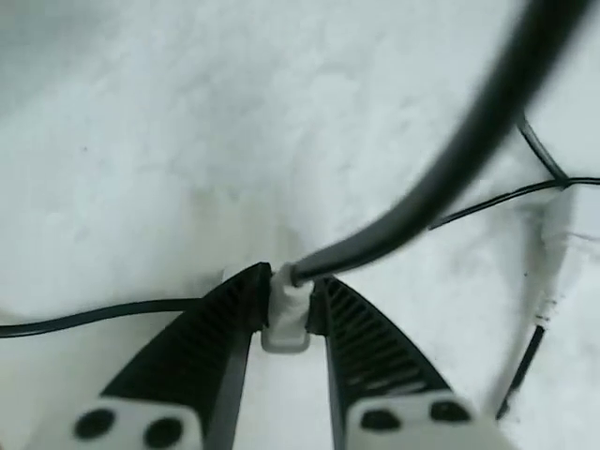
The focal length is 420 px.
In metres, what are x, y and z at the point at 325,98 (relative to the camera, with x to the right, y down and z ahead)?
(0.017, -0.064, 0.226)

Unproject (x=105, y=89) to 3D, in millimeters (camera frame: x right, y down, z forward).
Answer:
(-101, -69, 228)

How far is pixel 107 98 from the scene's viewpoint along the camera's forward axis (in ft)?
0.74

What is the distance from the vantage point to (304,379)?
17.6 centimetres

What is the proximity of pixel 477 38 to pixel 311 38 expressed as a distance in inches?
3.68

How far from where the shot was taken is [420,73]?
232 millimetres

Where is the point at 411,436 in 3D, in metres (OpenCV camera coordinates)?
(0.019, 0.036, 0.071)

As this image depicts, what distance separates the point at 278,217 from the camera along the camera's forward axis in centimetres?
20.1

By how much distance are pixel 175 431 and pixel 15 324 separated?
14.7 centimetres

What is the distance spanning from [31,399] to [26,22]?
209 millimetres

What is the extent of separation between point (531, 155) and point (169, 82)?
0.626 feet

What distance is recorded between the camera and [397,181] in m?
0.21

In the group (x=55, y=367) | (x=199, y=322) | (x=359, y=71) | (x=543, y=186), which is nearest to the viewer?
(x=199, y=322)

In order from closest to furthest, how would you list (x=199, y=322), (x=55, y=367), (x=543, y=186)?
(x=199, y=322) → (x=55, y=367) → (x=543, y=186)

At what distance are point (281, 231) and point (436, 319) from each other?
3.08 inches

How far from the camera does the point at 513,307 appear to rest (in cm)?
18.6

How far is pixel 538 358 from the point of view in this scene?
17.8cm

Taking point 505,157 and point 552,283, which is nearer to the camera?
point 552,283

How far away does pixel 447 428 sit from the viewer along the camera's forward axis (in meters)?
0.07

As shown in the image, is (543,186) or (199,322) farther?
(543,186)

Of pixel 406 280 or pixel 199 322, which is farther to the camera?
pixel 406 280

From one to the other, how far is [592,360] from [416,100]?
0.472ft

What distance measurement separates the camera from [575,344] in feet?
0.59
